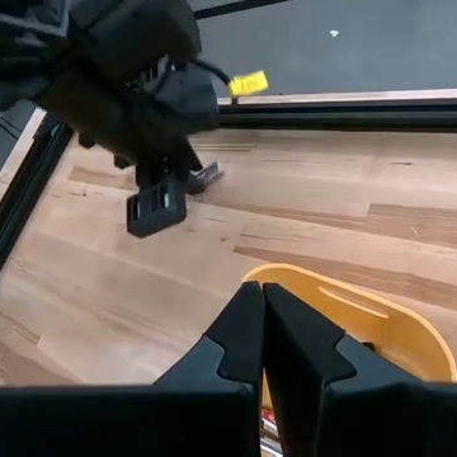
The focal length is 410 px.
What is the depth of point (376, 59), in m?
1.518
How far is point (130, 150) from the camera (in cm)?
35.4
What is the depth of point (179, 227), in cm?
45.8
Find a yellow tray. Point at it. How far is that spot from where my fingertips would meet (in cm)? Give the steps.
Where the fingertips would meet: at (267, 298), depth ≈ 10.9 cm
Yellow tray: at (372, 311), depth ≈ 25.2 cm
Forward = object depth − fingertip depth = 25.2 − 10.9 = 14.3 cm
Right of the fingertips ≈ 7.8 cm
Down from the fingertips ≈ 3.2 cm
Straight-line distance = √(forward² + right² + down²) = √(14.3² + 7.8² + 3.2²) = 16.6 cm
